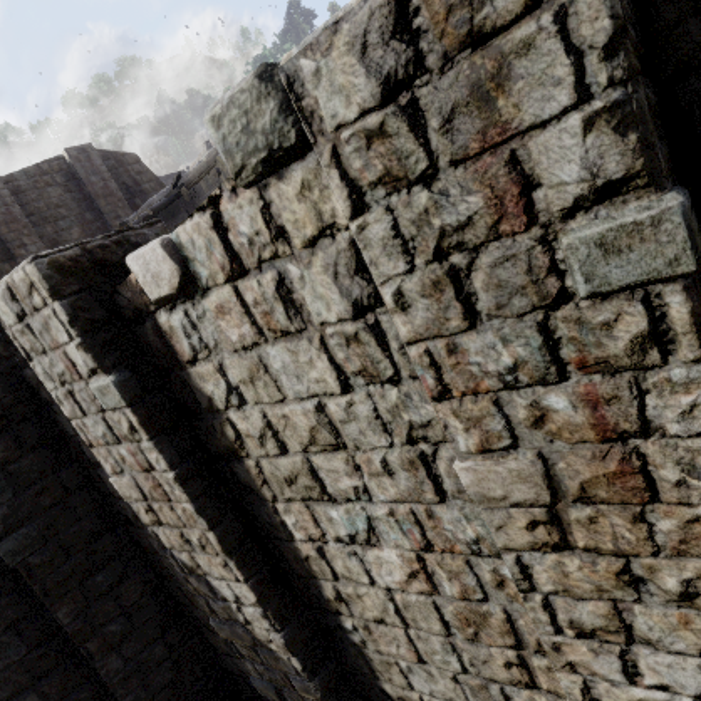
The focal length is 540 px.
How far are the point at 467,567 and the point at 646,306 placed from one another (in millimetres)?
2522

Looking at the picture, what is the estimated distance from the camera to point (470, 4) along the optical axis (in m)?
1.96

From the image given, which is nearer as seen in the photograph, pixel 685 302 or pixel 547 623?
pixel 685 302

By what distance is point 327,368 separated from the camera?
3.70 meters

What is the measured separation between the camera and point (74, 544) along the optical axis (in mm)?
7154

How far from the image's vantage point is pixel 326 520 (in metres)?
4.52

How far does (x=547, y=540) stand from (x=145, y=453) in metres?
3.68

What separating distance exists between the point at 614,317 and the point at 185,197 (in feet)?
59.5

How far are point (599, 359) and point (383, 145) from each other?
4.15 feet

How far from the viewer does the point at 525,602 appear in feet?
9.81

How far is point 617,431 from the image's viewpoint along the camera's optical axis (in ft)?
7.34

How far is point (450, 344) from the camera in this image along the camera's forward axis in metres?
2.56

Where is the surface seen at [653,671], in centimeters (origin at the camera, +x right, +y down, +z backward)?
(169, 178, -265)

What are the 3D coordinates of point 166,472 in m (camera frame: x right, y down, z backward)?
(-1.63, 1.12, -4.89)

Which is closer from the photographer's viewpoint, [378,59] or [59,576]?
[378,59]

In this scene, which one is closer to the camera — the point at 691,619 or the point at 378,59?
the point at 378,59

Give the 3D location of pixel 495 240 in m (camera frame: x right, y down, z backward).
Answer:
(0.60, -0.44, -2.23)

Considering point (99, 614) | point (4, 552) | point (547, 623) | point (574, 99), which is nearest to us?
point (574, 99)

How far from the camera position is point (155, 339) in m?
4.77

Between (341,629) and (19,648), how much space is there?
467 cm

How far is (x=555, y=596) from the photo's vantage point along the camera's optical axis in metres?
2.83

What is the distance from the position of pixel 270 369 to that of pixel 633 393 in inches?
102

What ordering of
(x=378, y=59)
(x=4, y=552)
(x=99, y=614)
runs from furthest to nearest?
(x=99, y=614), (x=4, y=552), (x=378, y=59)
